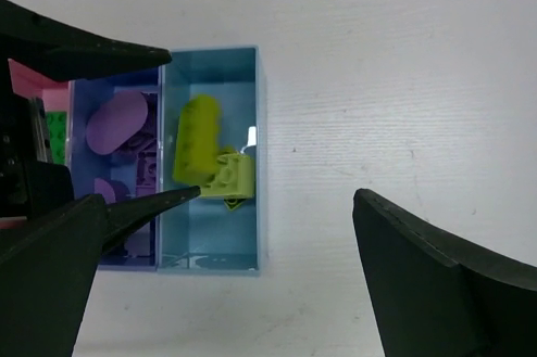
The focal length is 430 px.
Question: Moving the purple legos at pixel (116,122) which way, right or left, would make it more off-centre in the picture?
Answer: left

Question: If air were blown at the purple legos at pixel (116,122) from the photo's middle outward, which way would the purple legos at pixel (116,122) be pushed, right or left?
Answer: left

